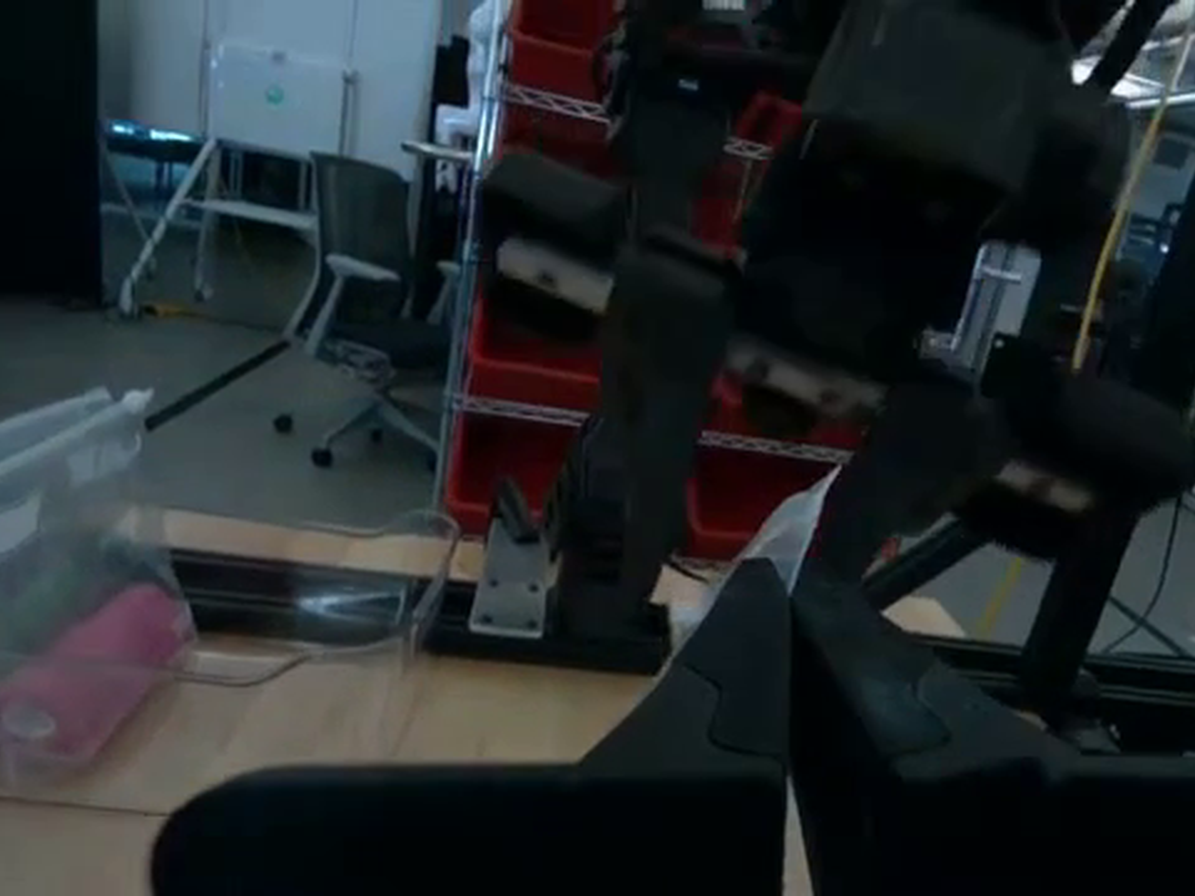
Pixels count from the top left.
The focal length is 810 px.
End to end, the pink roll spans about 4.3 inches.
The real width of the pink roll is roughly 2.0 inches.
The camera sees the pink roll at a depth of 15.1 inches.
